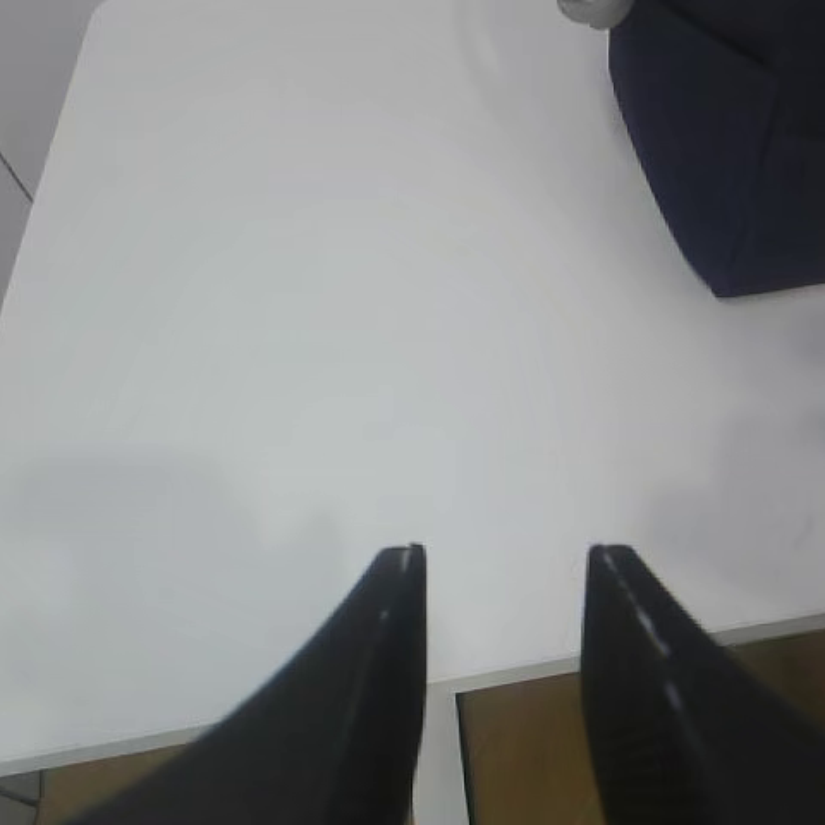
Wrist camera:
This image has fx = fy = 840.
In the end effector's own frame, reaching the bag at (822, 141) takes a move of 128 mm to the right, 42 mm up and 249 mm forward.
